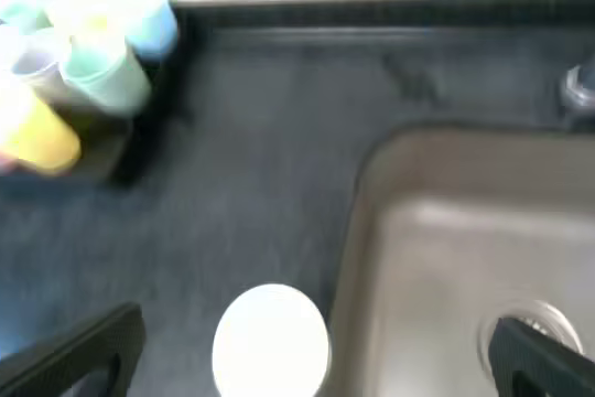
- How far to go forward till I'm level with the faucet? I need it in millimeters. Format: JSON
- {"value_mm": 280}
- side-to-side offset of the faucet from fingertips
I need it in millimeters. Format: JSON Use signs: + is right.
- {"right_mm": 251}
